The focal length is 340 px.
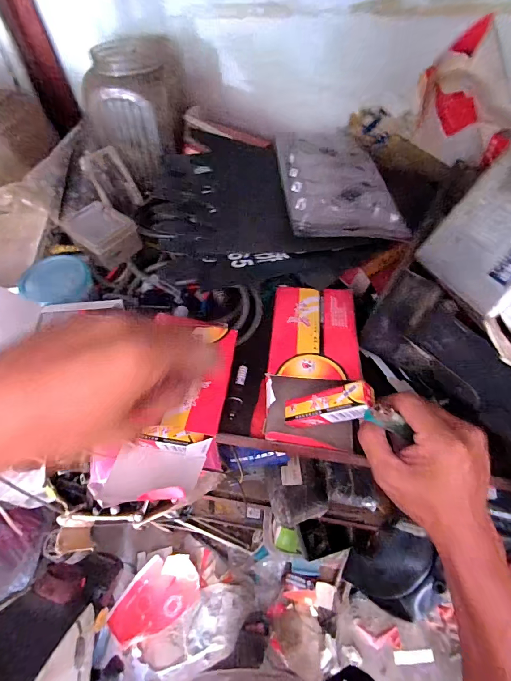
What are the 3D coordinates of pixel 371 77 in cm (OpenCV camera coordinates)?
(17.3, -39.2, 50.7)

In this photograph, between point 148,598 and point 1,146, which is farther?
point 148,598

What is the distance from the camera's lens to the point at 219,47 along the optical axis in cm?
50.2

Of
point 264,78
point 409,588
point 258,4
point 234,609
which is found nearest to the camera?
point 258,4

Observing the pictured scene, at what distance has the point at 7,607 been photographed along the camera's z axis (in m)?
0.869

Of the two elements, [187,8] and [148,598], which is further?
[148,598]

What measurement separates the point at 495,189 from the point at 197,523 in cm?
126.8

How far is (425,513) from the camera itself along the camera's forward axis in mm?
277

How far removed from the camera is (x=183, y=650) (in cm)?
117.5

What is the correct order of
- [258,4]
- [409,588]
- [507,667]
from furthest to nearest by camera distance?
[409,588] > [258,4] > [507,667]

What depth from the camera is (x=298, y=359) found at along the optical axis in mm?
345

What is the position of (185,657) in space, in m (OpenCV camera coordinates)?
(-0.238, 1.085, 1.161)

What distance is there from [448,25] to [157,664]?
69.34 inches

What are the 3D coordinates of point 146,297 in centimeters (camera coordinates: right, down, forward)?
(-13.6, -5.4, 42.5)

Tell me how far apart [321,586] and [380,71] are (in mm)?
1490

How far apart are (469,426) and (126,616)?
56.18 inches

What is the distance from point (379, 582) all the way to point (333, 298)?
0.544 metres

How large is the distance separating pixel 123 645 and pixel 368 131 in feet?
5.340

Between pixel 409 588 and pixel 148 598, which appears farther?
pixel 148 598

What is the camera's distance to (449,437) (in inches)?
10.30

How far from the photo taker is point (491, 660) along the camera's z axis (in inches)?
10.19

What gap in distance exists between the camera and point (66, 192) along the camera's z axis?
1.683ft

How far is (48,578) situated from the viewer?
934 mm
